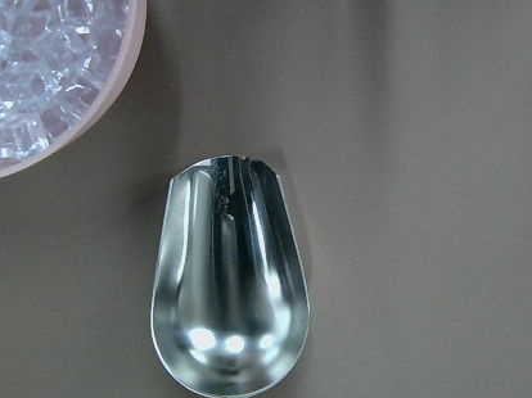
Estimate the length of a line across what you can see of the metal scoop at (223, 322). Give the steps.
True size ~ 9.6 cm
Edge pixels: (152, 314), (306, 332)
Size in the image = sqrt((306 - 152)**2 + (332 - 314)**2) = 155 px
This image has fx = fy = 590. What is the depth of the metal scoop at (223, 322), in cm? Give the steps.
Distance = focal length * true size / size in the image = 590 * 9.6 / 155 = 36.5 cm
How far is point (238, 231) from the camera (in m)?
0.372
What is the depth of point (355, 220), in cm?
39.5
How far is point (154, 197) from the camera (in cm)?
39.6
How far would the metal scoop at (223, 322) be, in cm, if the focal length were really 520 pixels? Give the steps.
Distance = focal length * true size / size in the image = 520 * 9.6 / 155 = 32.2 cm
